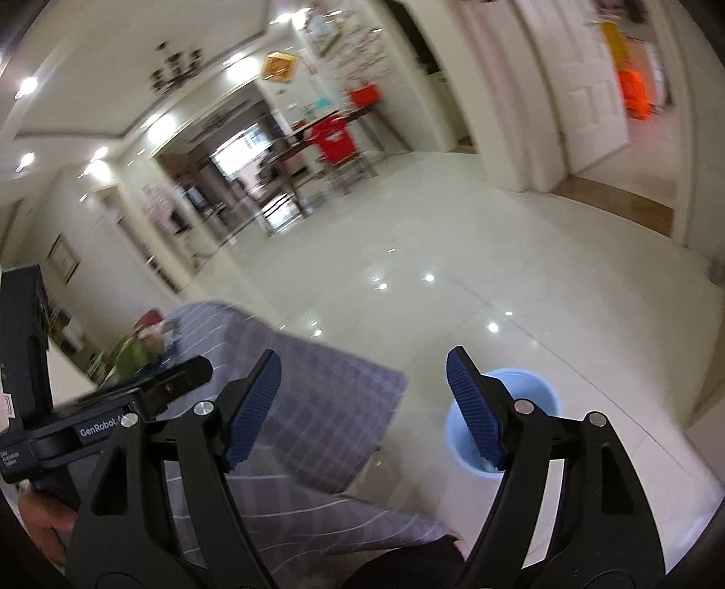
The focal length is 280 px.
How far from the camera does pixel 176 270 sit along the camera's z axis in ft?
11.80

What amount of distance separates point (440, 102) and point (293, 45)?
2.96m

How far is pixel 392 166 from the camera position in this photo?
2898mm

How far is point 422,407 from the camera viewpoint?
82.8 centimetres

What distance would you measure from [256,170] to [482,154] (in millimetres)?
4139

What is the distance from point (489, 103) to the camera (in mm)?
1127

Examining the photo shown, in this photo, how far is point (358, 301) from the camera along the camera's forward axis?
1411mm

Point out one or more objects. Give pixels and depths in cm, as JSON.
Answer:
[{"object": "grey checked cloth", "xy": [316, 385], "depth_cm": 39.4}, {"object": "bin", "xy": [543, 394], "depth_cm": 47.3}]

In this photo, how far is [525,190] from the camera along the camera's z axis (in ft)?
4.55

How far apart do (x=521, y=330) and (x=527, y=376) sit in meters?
0.38

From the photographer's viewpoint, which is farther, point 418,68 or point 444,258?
point 418,68

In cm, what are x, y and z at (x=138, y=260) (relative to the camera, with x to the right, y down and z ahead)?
(-280.7, -25.0, 263.7)

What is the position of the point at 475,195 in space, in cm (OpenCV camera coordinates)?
(70.7, -53.6, 162.1)

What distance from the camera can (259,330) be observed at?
36.6 cm

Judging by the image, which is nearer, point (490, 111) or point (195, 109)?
point (490, 111)

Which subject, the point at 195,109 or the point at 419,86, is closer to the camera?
the point at 419,86

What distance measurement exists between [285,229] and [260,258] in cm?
48.6

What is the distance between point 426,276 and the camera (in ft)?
4.26
